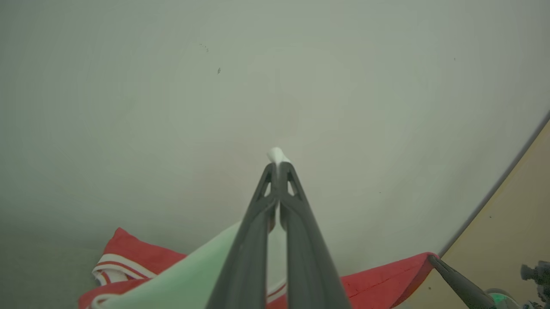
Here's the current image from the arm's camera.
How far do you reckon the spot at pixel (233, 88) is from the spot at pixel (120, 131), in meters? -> around 0.177m
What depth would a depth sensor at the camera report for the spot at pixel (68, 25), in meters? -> around 0.228m
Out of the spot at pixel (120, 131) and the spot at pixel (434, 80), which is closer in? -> the spot at pixel (120, 131)
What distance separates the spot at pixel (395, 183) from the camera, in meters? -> around 0.612m
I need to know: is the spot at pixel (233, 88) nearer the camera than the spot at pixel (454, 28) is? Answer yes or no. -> yes
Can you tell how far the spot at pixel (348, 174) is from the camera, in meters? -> around 0.523m
